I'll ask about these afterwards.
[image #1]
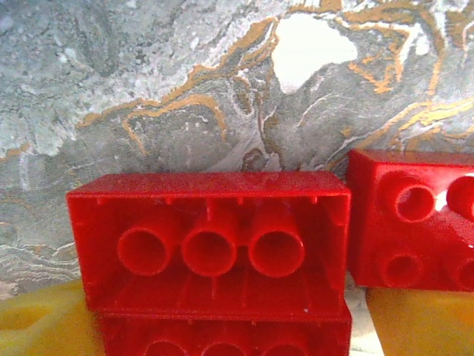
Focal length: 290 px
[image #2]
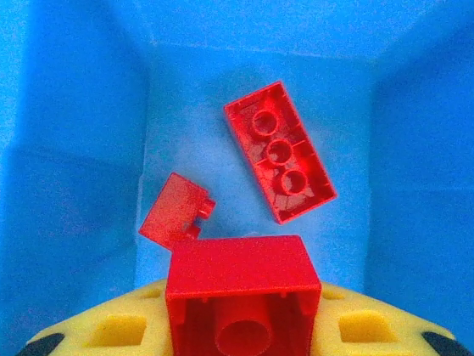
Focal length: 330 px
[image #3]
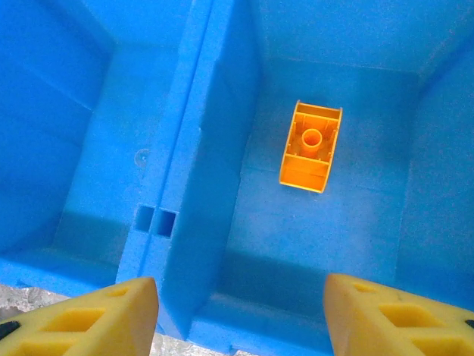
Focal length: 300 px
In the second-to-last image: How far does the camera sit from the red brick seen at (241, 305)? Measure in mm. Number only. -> 67
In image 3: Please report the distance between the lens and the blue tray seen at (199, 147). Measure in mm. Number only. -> 142
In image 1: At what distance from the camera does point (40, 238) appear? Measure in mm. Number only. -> 95
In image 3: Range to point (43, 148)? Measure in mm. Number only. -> 234
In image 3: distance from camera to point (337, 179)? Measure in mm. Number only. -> 230
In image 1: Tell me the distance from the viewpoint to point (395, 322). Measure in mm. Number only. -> 78
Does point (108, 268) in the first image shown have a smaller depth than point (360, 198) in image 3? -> Yes.
